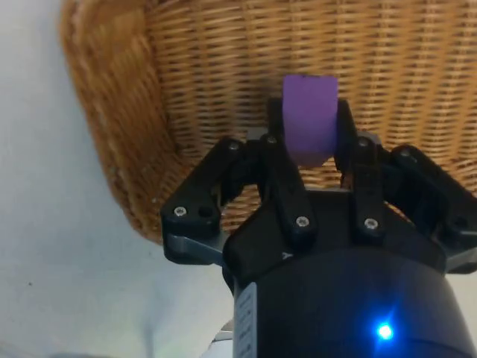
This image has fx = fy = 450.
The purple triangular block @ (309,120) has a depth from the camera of 8.2 in.
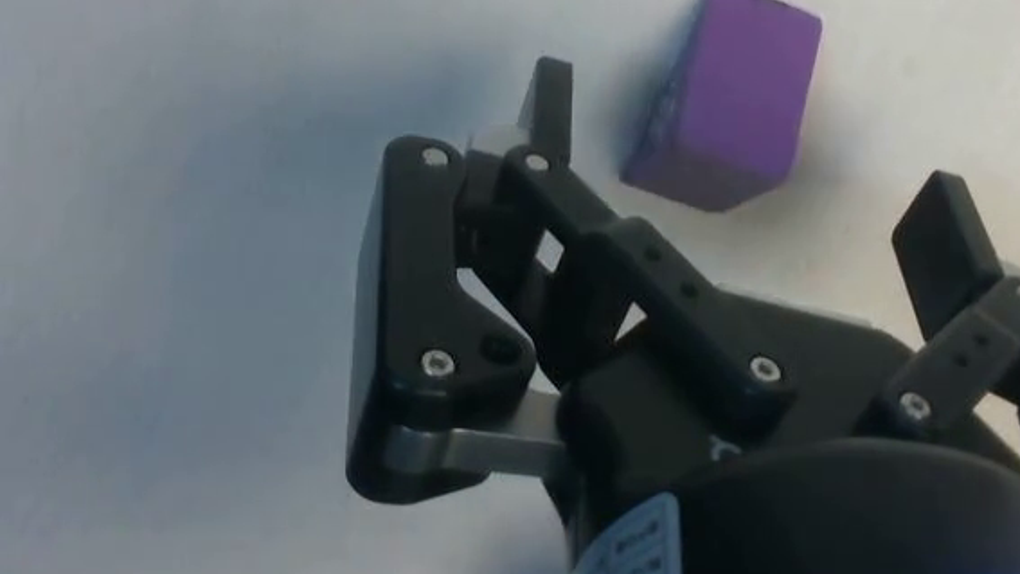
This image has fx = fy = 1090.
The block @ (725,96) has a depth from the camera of 10.0 in.
